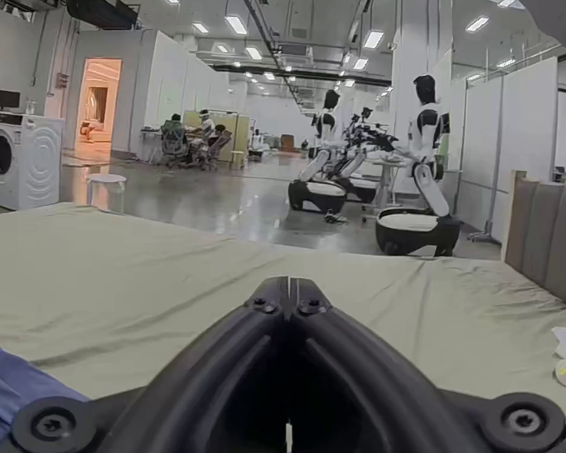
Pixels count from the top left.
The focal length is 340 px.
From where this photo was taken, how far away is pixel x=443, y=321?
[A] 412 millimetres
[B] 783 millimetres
B
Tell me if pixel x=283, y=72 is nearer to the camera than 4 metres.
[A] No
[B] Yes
A
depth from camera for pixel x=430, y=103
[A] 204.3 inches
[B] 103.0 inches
B
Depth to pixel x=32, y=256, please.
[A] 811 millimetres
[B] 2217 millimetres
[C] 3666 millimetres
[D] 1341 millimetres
A
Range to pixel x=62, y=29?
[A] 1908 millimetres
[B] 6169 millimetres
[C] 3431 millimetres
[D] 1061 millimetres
B
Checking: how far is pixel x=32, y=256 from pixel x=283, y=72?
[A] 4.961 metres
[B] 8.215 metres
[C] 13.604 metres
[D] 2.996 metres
B
